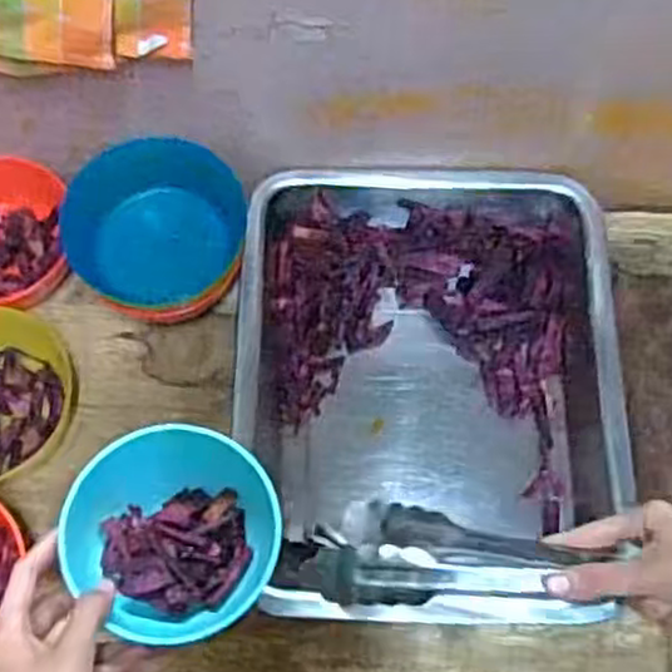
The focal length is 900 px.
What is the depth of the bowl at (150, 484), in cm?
49.0
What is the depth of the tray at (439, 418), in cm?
58.8
